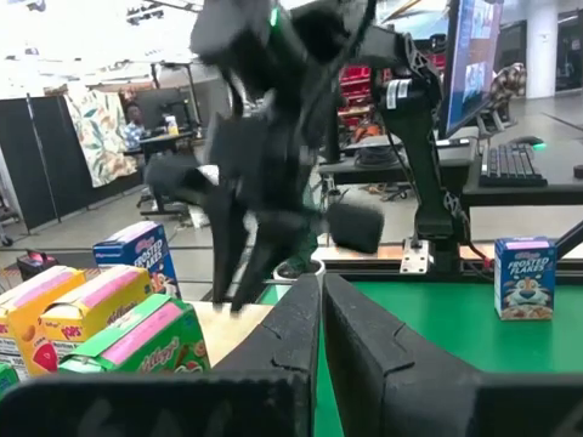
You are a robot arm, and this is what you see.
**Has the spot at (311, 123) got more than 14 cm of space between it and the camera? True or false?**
True.

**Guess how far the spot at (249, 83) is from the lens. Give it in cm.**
Roughly 28.2 cm.

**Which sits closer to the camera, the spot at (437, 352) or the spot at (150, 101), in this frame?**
The spot at (437, 352).

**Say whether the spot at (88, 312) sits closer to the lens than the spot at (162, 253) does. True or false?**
True.

